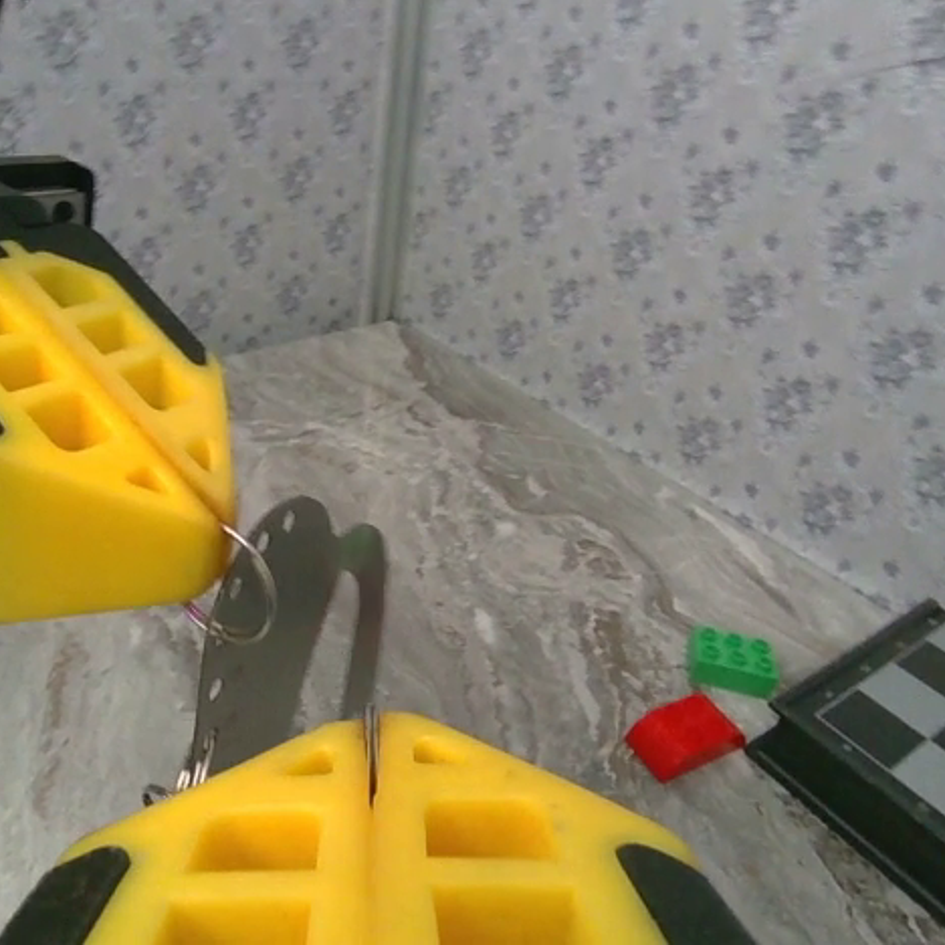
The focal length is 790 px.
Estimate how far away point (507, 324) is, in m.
0.839
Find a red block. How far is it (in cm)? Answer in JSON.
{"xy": [685, 733], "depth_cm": 43.4}
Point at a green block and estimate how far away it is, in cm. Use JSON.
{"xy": [725, 661], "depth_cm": 48.3}
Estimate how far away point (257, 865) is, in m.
0.073
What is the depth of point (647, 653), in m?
0.512
